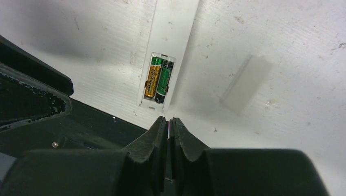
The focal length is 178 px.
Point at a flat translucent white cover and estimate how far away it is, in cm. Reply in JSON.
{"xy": [246, 83], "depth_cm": 19.1}
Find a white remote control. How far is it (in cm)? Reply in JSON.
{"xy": [173, 36], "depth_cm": 15.8}
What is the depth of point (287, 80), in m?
0.186
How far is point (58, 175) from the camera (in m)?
0.031
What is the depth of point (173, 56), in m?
0.165
